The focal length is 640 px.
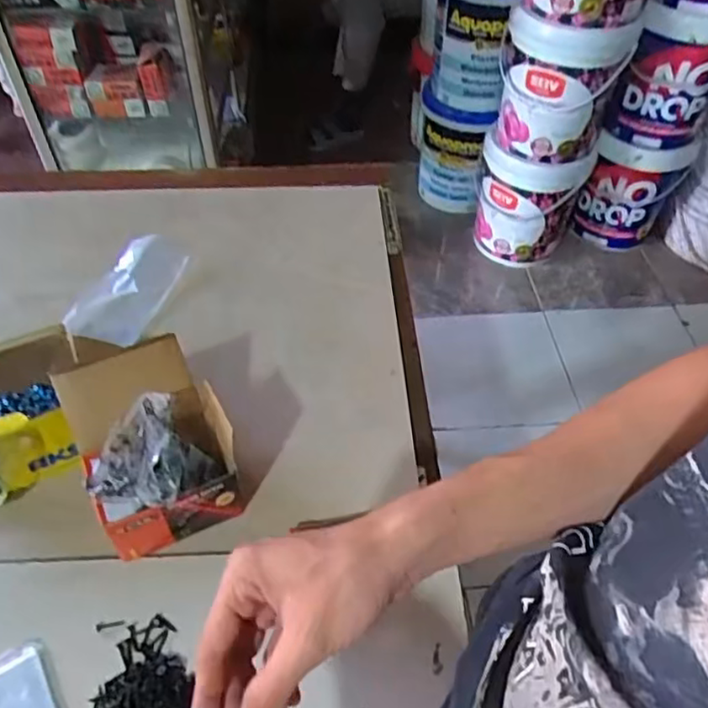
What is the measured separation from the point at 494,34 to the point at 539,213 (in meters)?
0.509

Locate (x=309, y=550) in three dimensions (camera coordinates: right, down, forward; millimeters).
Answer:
(-22, 98, 322)

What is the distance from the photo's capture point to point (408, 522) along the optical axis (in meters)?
0.328

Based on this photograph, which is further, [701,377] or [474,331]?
[474,331]

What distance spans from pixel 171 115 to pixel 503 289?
1.125m

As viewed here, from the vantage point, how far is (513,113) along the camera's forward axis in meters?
1.729

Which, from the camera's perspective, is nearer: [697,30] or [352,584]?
[352,584]

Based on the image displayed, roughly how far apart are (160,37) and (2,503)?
1119 millimetres

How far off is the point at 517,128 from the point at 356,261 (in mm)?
1022

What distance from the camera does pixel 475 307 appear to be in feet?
6.614

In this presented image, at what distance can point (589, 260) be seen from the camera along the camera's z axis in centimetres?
211.8

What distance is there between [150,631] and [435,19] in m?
1.859

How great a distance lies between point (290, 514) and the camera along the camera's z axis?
2.253 ft

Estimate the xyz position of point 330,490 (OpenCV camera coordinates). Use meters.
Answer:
(-0.025, 0.146, 0.691)

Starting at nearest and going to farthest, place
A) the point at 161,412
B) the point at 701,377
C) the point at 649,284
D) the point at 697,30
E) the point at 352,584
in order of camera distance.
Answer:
the point at 352,584
the point at 701,377
the point at 161,412
the point at 697,30
the point at 649,284

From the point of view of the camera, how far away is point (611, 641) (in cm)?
25.8

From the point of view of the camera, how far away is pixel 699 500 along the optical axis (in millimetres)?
264

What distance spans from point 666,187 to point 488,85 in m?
0.626

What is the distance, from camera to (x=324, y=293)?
825 millimetres

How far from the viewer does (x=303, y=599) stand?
0.311 m

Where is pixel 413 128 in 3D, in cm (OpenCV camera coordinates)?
(22.0, -83.9, 239.5)

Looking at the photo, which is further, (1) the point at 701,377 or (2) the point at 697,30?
(2) the point at 697,30

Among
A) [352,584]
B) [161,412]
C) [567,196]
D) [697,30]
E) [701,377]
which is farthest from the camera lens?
[567,196]
